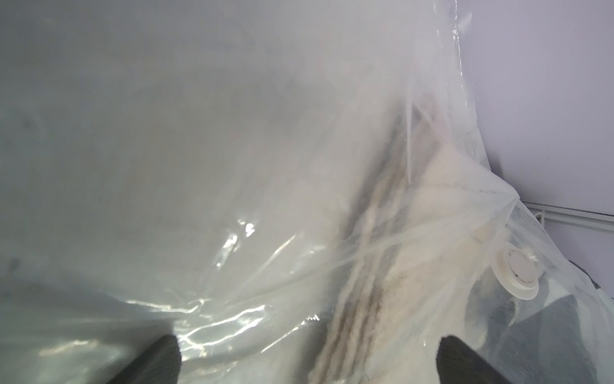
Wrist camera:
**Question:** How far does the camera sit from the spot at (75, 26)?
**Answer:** 0.067 m

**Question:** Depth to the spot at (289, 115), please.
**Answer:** 0.117 m

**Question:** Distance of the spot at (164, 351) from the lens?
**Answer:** 0.086 m

